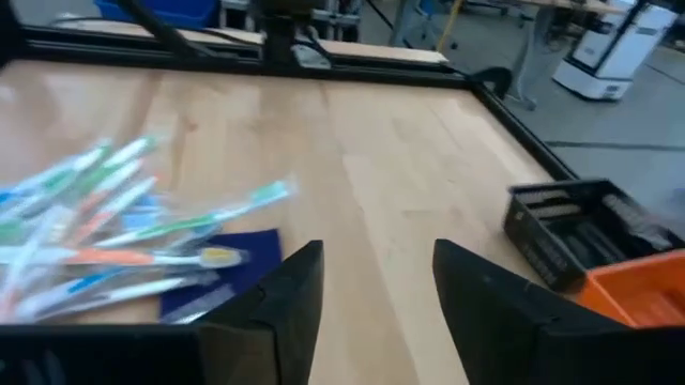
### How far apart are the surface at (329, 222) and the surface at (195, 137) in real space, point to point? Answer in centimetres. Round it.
20

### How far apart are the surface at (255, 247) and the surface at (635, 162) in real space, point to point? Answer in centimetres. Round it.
294

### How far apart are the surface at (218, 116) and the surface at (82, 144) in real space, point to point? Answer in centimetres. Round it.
15

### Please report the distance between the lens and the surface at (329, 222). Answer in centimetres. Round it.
35

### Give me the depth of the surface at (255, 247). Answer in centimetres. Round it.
31

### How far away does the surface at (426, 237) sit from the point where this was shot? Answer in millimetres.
360

